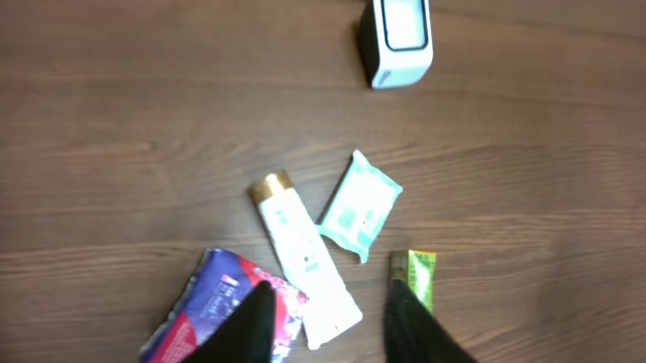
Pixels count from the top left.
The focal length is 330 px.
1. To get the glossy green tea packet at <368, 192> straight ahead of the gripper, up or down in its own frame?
down
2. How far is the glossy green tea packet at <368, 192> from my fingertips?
357 mm
